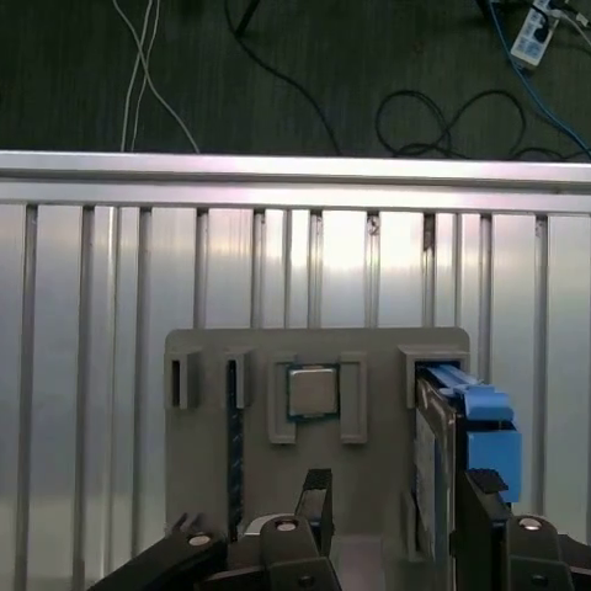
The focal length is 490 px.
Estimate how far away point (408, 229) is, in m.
0.34
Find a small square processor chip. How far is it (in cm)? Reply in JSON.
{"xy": [310, 392], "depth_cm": 32.3}
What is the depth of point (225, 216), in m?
0.34
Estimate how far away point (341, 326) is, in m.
0.34
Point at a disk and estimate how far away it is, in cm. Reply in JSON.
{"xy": [438, 450], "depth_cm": 21.5}
